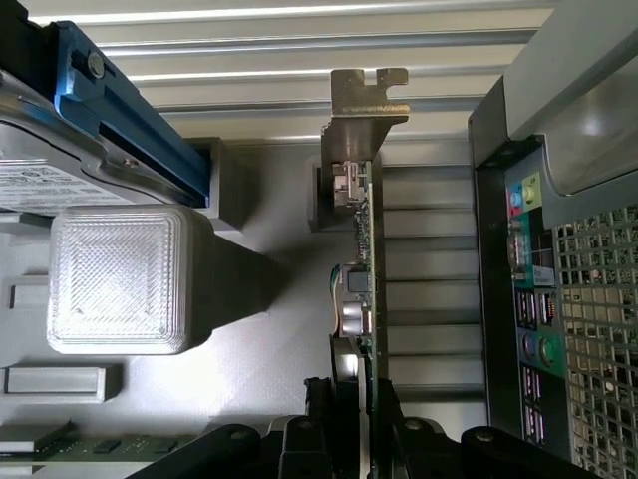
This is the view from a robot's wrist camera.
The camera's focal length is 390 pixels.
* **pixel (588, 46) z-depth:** 11.3 centimetres.
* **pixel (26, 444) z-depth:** 18.4 centimetres.
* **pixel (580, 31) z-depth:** 11.7 centimetres.
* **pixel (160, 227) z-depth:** 7.3 centimetres.
